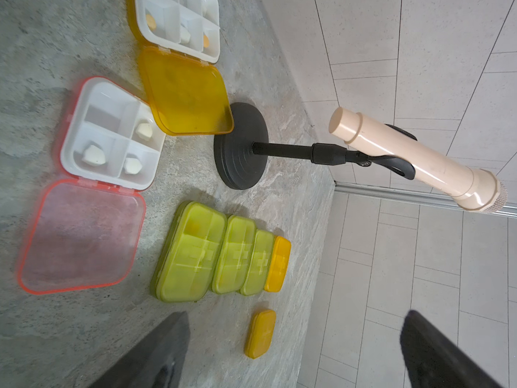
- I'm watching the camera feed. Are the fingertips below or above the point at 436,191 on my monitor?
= Below.
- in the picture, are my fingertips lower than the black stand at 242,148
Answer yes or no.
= Yes.
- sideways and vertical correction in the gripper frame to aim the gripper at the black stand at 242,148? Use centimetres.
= 6.8 to the left; 2.2 down
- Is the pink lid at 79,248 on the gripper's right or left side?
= left
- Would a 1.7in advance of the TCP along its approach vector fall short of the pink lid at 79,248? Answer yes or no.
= Yes.
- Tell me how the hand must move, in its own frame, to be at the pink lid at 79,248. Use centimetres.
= 15.6 to the left; 3.3 down; 7.5 forward
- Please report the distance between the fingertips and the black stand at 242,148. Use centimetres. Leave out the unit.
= 25.1
